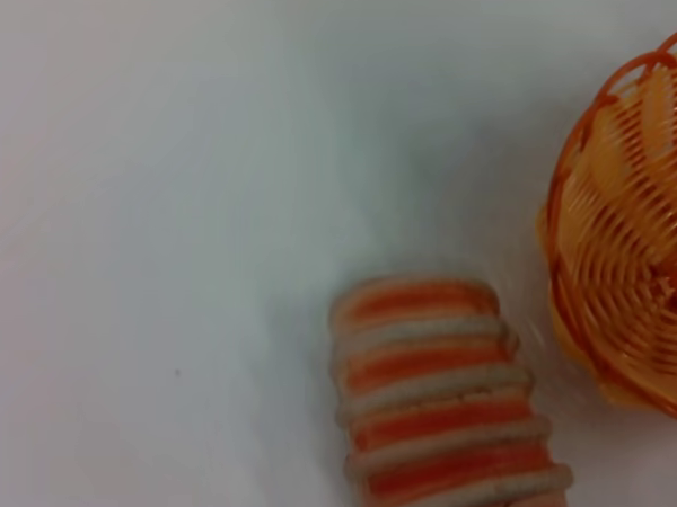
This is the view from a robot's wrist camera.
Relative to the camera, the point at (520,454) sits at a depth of 18.6cm.
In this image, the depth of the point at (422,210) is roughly 25.6cm.
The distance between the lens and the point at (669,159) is 25.7cm.
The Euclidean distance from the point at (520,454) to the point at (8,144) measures 19.5cm.
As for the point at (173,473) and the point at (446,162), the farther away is the point at (446,162).
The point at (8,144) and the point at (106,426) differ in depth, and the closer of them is the point at (106,426).
